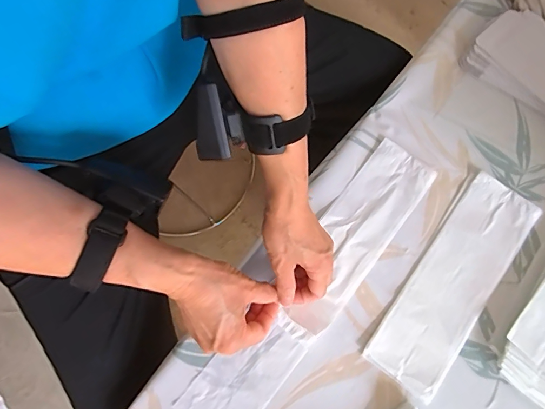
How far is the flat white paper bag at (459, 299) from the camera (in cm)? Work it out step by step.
Opposite edges: (514, 191), (396, 382)
Real span ~ 25.3 cm
Apparent span = sqrt((514 - 396)**2 + (382 - 191)**2) = 225 px
Focal length ~ 400 px
Depth = focal length * real span / apparent span = 400 * 25.3 / 225 = 45.0 cm
